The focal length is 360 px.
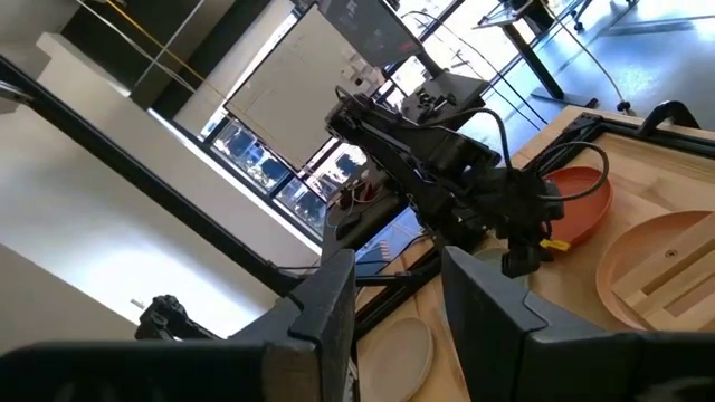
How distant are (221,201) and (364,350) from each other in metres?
3.100

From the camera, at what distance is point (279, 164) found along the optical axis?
147.07 inches

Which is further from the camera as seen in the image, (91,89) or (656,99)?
(91,89)

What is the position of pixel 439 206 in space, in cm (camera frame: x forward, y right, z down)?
(76.2, 15.8, 0.9)

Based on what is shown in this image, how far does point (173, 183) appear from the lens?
345.2cm

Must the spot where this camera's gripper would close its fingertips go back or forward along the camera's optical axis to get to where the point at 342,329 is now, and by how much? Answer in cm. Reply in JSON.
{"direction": "back", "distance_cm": 3.1}

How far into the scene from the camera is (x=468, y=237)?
0.795 meters

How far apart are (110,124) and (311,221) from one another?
2.082 m

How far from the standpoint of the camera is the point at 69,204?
2891 mm

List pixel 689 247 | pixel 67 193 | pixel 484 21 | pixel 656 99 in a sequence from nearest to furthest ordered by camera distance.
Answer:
pixel 689 247, pixel 656 99, pixel 484 21, pixel 67 193

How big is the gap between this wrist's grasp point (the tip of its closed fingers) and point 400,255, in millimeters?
916

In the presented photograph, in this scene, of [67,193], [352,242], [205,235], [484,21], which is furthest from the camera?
[67,193]

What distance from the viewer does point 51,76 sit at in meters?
3.125

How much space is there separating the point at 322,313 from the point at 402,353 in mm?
729

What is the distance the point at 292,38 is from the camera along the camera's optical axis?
3.087m

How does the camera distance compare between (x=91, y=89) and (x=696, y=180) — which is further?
(x=91, y=89)

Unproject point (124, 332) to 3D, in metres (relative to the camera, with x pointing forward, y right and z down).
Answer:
(2.677, -1.791, 0.973)

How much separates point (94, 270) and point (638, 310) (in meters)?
3.338

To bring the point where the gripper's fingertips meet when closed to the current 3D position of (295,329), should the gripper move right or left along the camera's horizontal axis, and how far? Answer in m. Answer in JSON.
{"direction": "left", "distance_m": 0.022}

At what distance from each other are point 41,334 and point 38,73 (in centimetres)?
218.7

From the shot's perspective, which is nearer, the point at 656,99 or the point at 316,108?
the point at 656,99

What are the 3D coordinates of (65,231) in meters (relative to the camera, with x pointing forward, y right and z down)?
(2.740, -2.288, 0.228)

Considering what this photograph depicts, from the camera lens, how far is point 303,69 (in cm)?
317.3

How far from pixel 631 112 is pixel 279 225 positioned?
3006 mm

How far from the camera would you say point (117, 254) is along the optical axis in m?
2.918

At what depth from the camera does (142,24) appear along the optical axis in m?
3.153

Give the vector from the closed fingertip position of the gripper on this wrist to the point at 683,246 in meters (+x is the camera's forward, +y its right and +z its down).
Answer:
(0.198, 0.262, 0.019)
